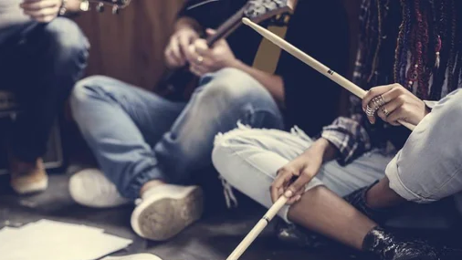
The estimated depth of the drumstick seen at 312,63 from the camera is 176 cm.
